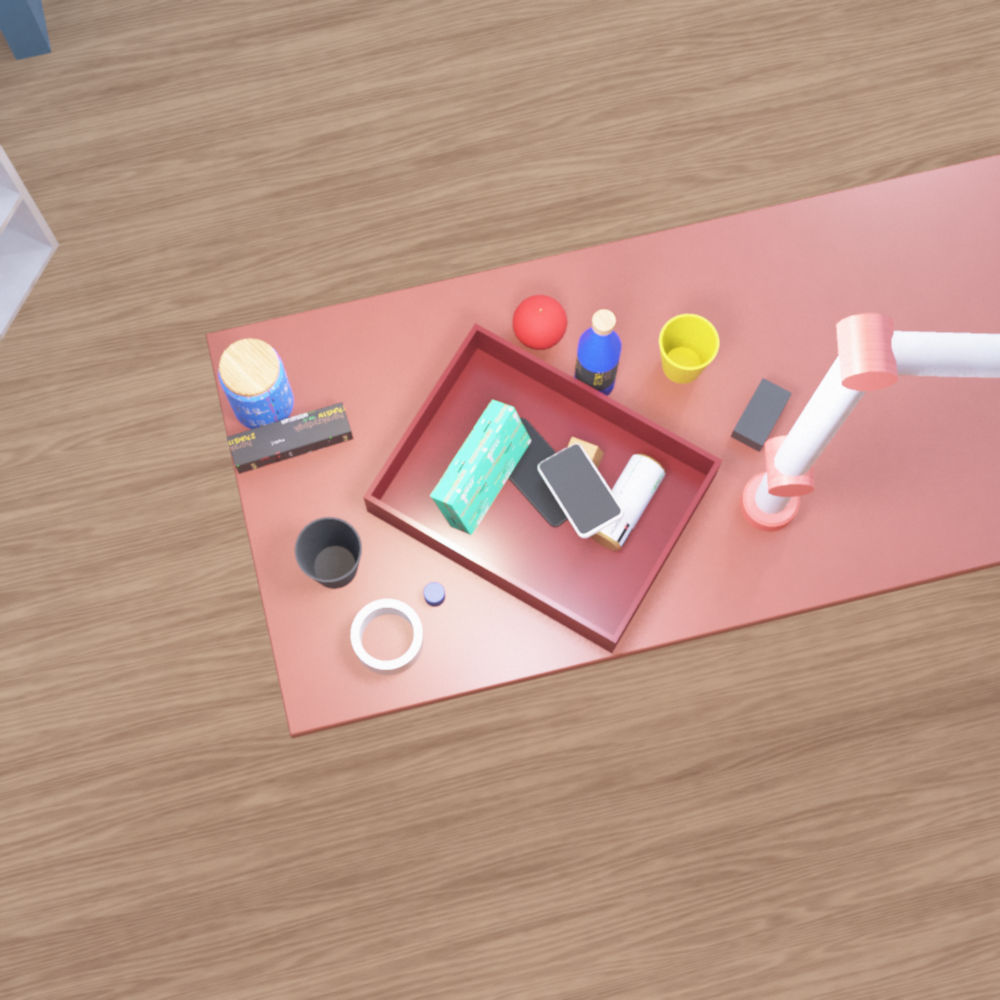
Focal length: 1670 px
<question>How distant is the cylinder located at [434, 594] from the box located at [481, 467]? Round it. Reply in plain English.</question>
<answer>Estimated: 0.2 metres.</answer>
<question>If I drew a straight line from the surface at [277, 452] to the surface at [463, 563], how long would it be? Round it. Reply in plain English.</question>
<answer>0.3 metres or so.</answer>
<question>Checking: how far is the box located at [481, 467] from my camera right now? Round it. Reply in plain English.</question>
<answer>Roughly 2.3 metres.</answer>
<question>Report the depth value at the surface at [277, 452]. Round it. Reply in plain English.</question>
<answer>Roughly 2.4 metres from the viewpoint.</answer>
<question>Is the surface at [580, 707] nearer to the camera than the cylinder located at [434, 594], or the other way round? Reply in plain English.</question>
<answer>the cylinder located at [434, 594]</answer>
<question>What is the direct line distance between the surface at [420, 716] and the surface at [580, 707]? Round it. Reply in plain English.</question>
<answer>About 0.3 metres apart.</answer>
<question>Tell me how far into the scene the surface at [450, 420] sits, measured from the camera. Round it. Reply in plain English.</question>
<answer>Close to 2.4 metres.</answer>
